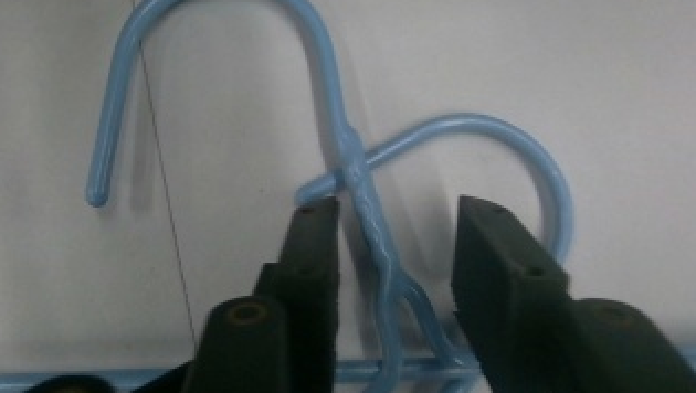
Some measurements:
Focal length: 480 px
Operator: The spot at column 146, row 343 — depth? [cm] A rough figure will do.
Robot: ~11 centimetres.
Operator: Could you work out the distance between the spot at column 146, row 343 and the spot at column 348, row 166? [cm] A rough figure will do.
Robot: ~6 centimetres.
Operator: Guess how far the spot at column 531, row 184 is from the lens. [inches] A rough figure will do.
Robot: ~4 inches.
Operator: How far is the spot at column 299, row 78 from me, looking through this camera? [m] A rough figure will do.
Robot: ~0.11 metres.
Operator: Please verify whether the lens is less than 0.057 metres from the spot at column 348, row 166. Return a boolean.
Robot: False
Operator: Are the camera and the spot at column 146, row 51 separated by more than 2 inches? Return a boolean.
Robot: True
